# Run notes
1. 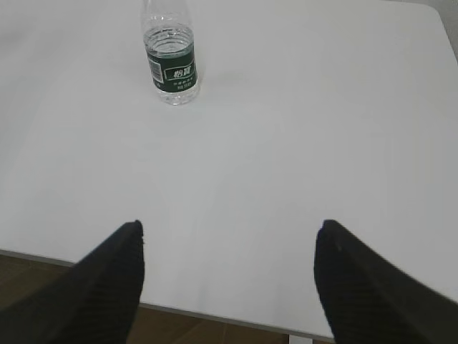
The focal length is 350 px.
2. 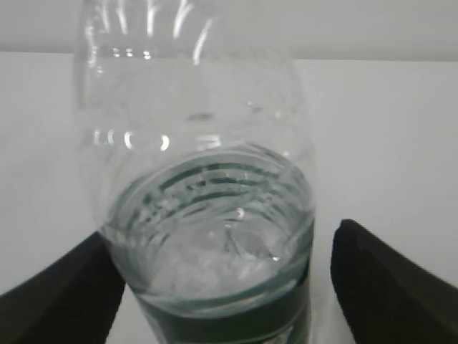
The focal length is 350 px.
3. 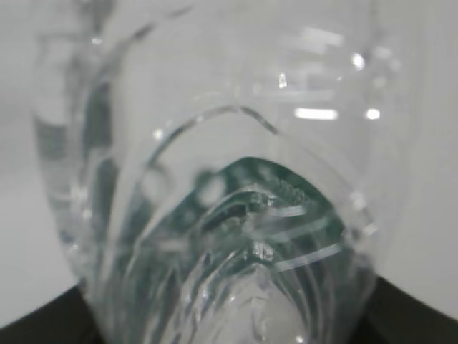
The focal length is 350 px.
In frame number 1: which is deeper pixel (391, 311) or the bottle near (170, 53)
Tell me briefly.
The bottle near (170, 53), I'd say.
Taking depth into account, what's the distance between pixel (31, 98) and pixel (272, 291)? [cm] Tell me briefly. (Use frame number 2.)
Roughly 41.1 centimeters.
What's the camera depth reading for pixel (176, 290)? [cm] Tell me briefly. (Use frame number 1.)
32.6 centimeters or so.
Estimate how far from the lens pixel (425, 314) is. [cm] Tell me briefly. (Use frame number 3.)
About 6.7 centimeters from the camera.
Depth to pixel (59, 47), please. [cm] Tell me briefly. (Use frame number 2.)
Somewhere near 50.3 centimeters.
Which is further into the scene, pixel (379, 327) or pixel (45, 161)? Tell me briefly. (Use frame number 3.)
Pixel (45, 161) is farther.
